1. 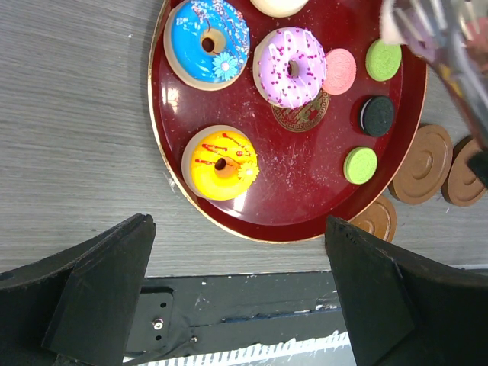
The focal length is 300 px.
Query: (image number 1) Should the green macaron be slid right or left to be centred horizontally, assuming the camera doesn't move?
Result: left
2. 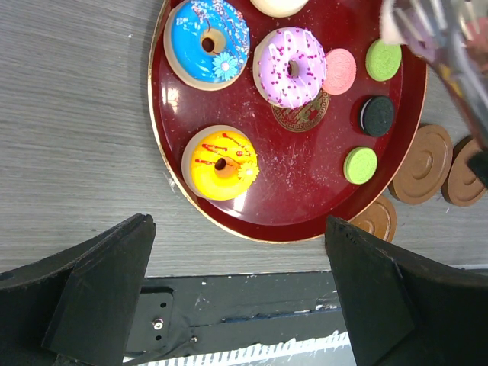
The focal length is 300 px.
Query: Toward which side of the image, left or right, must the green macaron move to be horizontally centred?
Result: left
